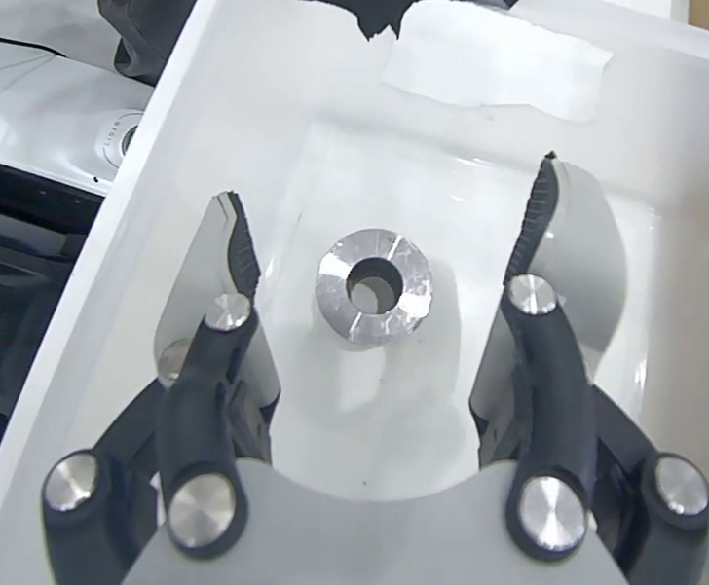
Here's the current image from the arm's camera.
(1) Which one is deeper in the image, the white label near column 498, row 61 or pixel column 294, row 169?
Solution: pixel column 294, row 169
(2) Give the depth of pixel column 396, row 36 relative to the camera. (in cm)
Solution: approximately 14 cm
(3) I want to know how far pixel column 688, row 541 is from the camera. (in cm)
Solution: approximately 7 cm
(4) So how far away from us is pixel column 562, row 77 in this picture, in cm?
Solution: approximately 14 cm
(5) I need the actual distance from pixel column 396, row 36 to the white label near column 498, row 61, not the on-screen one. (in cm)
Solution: approximately 4 cm
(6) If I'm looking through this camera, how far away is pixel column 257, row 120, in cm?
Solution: approximately 18 cm
